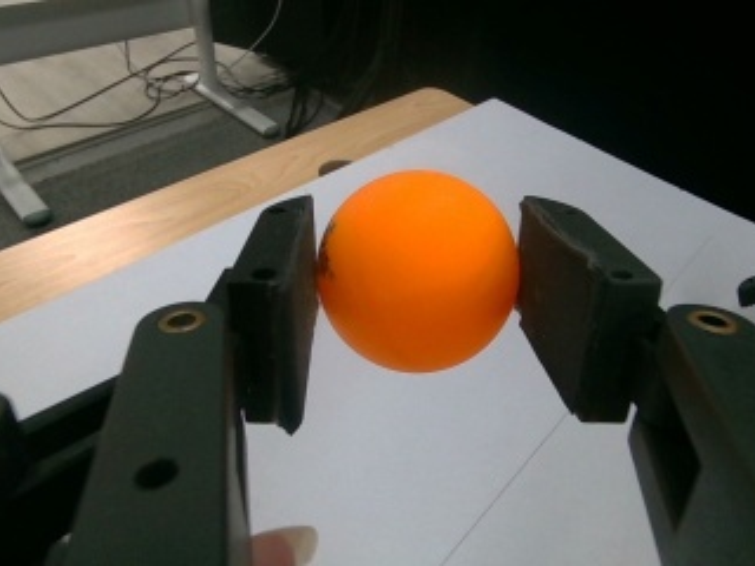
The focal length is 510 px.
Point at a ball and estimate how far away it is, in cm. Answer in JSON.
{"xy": [418, 270], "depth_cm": 10.3}
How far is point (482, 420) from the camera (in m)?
0.322
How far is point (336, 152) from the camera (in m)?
0.576
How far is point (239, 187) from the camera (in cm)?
50.9
